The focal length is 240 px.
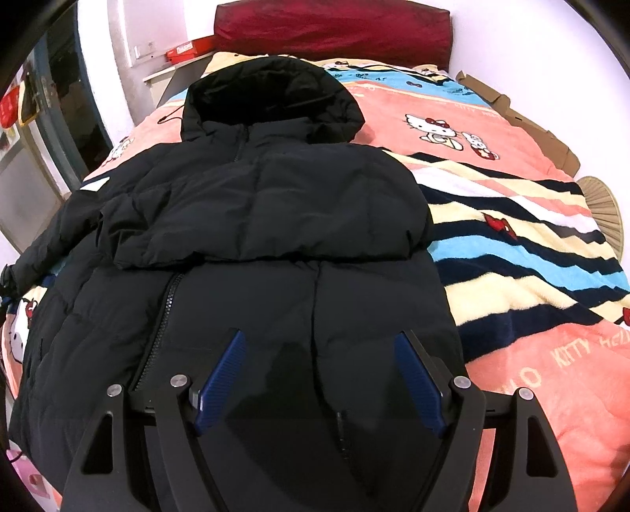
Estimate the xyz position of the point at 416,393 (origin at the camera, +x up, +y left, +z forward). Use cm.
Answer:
(-4.8, -3.7, 8.0)

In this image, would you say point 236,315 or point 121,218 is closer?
point 236,315

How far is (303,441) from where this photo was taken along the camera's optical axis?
0.360 ft

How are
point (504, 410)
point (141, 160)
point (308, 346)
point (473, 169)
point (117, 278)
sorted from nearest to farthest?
1. point (504, 410)
2. point (308, 346)
3. point (117, 278)
4. point (141, 160)
5. point (473, 169)

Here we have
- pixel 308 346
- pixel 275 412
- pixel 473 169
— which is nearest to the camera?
pixel 275 412

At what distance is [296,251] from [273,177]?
94 millimetres

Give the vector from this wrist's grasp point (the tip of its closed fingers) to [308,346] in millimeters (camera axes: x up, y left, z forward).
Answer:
(-15, 9, 27)

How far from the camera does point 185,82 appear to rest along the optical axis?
943mm

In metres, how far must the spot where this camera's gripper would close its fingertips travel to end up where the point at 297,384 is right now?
0.038

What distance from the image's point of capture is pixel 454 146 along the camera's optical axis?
45.9 cm

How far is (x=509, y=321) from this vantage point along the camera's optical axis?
190mm

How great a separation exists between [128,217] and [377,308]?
0.271 m

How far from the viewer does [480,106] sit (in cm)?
67.8

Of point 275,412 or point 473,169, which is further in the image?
point 473,169

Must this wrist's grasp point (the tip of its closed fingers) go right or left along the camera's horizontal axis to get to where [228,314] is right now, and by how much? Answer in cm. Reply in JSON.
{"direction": "left", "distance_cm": 7.0}

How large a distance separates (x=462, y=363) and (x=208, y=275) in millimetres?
217

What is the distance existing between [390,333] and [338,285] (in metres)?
0.056

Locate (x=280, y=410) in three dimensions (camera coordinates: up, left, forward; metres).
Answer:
(-0.083, 0.024, 0.124)

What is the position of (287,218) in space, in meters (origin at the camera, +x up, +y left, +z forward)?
(0.043, 0.029, 0.207)

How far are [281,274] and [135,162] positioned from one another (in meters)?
0.373

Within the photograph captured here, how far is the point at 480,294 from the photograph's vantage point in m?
0.203

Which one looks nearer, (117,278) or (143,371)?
(143,371)

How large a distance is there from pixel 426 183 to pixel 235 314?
0.341 metres

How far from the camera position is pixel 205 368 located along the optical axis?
0.075 m

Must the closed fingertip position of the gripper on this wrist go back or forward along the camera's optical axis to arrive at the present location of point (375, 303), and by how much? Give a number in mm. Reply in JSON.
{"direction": "forward", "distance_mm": 50}

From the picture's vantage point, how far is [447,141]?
46.8cm

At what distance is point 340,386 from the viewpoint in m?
0.135
